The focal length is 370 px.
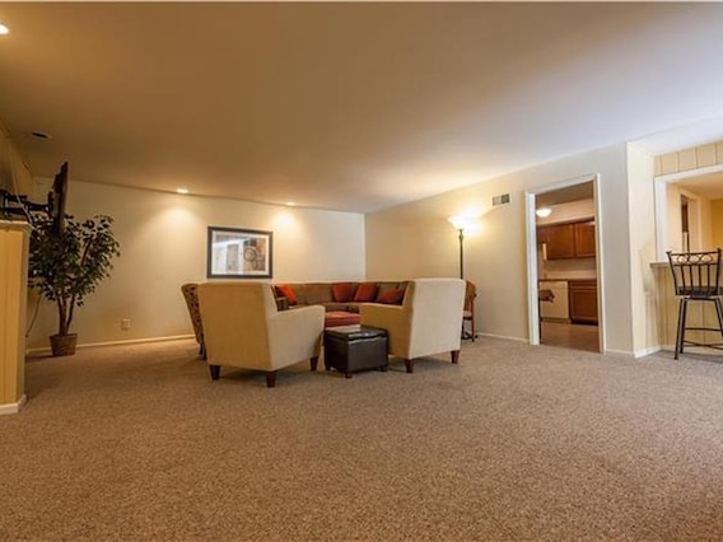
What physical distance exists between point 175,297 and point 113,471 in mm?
4557

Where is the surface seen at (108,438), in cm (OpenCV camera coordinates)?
(-137, 91, 211)

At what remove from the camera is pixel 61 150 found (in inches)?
167

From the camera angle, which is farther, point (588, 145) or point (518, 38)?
point (588, 145)

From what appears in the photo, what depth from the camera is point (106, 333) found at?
17.8 ft

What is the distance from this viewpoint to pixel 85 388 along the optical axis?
10.4ft

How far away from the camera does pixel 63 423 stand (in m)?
2.37

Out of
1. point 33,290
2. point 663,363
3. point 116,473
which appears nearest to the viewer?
point 116,473

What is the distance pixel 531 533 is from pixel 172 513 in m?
1.25

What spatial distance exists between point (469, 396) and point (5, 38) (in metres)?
3.68

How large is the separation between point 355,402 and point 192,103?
2.66 metres

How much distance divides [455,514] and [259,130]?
11.4ft

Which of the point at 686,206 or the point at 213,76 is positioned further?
the point at 686,206

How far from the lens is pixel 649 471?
1553mm

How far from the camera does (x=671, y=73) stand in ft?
8.43

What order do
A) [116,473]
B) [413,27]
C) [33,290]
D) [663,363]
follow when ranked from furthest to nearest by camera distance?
[33,290] > [663,363] > [413,27] > [116,473]

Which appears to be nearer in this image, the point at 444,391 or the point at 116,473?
the point at 116,473

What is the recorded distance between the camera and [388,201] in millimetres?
6733

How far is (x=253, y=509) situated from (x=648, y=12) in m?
3.08

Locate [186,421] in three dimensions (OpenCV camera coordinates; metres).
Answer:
(-1.05, 0.91, 2.32)

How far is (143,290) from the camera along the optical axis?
18.7 ft

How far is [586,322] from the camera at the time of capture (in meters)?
6.78

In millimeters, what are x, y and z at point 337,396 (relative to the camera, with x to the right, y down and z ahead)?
(-165, 915, 2744)
